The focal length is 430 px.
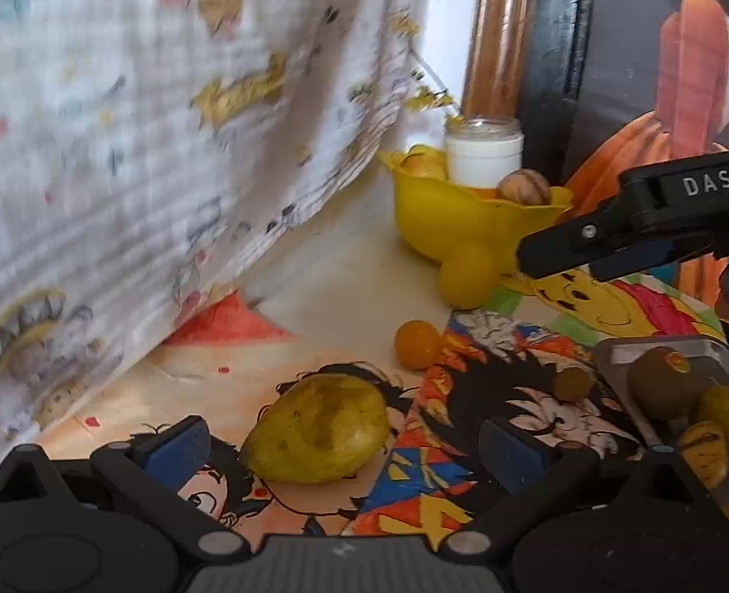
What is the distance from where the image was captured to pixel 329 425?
0.179 metres

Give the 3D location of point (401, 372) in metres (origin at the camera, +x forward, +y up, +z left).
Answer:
(0.287, -0.052, -0.026)

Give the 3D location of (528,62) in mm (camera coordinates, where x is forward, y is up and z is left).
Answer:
(646, 427, -302)

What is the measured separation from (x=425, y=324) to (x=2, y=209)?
254mm

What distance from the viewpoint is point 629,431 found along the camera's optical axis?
0.258m

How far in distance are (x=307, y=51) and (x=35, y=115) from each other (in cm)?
17.1

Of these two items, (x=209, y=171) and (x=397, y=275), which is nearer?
(x=209, y=171)

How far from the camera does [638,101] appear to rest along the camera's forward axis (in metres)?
0.595

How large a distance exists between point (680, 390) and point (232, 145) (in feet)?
1.103

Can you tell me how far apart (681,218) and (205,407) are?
0.823 feet

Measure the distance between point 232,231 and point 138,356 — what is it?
8.6cm

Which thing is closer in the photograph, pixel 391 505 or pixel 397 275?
pixel 391 505

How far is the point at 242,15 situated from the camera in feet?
0.498

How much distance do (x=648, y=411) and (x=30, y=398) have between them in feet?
1.223

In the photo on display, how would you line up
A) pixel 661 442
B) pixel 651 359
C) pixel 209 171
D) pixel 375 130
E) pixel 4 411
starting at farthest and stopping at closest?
pixel 375 130 > pixel 651 359 > pixel 661 442 > pixel 209 171 > pixel 4 411

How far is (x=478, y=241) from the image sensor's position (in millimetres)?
379

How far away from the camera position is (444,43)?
500 mm

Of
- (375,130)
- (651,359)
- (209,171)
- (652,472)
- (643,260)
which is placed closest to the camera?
(652,472)

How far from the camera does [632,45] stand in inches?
21.69

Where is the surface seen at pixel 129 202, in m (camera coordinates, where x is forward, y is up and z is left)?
(0.140, 0.037, 0.088)

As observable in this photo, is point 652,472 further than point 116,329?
No

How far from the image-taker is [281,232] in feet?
0.959

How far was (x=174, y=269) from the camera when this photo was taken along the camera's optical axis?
0.607 feet
